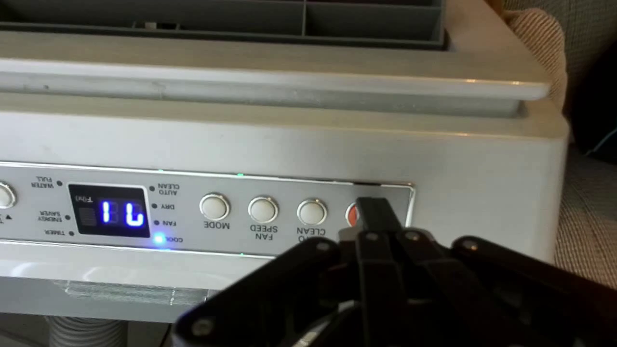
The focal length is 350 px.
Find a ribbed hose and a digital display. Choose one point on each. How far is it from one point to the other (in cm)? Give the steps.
Ribbed hose: at (73, 331), depth ≈ 60.6 cm
Digital display: at (110, 207), depth ≈ 18.8 cm
Offset in the image plane ≈ 38.9 cm
Depth offset = 60.6 − 18.8 = 41.8 cm
Total distance = √(offset in the image plane² + depth offset²) = √(38.9² + 41.8²) = 57.1 cm
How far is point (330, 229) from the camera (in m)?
0.189
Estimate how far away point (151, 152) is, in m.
0.176
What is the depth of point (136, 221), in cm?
19.1
